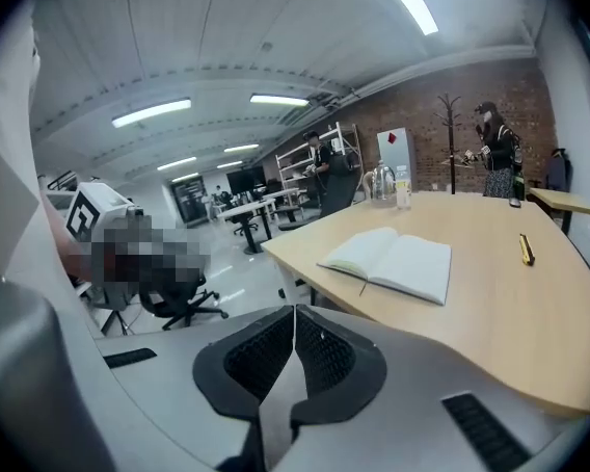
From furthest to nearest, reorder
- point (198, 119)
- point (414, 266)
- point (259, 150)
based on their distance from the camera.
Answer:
point (259, 150), point (198, 119), point (414, 266)

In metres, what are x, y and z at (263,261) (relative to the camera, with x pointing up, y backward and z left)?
(-0.366, -2.202, 0.451)

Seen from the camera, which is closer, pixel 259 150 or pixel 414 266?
pixel 414 266

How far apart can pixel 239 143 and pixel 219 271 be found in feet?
15.844

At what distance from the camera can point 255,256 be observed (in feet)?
7.988

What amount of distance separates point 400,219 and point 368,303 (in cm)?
43.9

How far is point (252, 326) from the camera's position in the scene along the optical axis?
76mm

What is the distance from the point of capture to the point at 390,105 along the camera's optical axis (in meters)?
2.418

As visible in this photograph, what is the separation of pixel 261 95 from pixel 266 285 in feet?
10.206

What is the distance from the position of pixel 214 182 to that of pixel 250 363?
6589mm

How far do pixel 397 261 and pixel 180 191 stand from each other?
663.3 cm

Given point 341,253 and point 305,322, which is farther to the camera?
point 341,253

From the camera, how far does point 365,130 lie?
10.340 feet

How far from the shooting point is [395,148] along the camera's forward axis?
228.5cm

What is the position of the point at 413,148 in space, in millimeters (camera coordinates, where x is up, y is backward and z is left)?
(1687, -2386, -2331)

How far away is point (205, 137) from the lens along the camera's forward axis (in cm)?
373.1

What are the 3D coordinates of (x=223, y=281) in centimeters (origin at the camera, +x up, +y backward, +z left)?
(-58.5, -187.1, 90.8)

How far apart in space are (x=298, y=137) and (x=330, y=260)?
5460 millimetres

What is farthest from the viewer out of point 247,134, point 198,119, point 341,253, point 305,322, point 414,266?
point 247,134

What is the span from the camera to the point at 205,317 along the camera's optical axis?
1272mm

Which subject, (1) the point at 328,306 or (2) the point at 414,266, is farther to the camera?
(1) the point at 328,306

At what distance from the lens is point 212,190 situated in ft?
17.938

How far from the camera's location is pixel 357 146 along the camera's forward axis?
3.431 metres
